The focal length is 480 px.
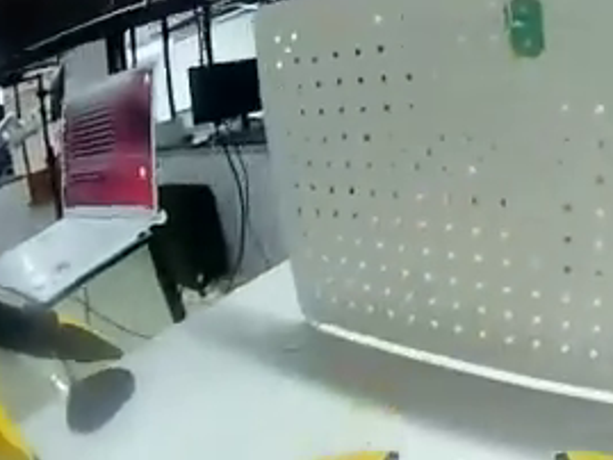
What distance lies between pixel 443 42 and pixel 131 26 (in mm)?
532

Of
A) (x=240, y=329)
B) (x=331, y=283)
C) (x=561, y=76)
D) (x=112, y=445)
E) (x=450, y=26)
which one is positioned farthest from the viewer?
(x=240, y=329)

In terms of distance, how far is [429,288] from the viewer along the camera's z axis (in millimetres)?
435

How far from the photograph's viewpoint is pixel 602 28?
25.3cm

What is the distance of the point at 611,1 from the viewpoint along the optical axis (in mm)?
242

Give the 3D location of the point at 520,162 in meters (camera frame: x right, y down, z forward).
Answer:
(0.157, -0.051, 0.330)

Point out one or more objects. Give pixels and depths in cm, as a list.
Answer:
- red-lit monitor (112, 142): 80.1 cm
- open laptop (76, 256): 70.4 cm

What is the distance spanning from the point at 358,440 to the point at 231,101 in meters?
2.908

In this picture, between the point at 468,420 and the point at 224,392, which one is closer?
the point at 468,420

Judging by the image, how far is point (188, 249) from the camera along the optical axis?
9.242 feet

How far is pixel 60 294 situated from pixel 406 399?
47.2 cm

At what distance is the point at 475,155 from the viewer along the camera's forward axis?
0.355m

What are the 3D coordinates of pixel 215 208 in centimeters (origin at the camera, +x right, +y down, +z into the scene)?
(-55.0, -12.4, 284.7)

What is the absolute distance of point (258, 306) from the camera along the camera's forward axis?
2.224 feet

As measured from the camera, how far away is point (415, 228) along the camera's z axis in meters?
0.421

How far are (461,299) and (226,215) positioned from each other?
2490mm

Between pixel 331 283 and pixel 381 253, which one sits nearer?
pixel 381 253

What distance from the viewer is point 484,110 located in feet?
1.105
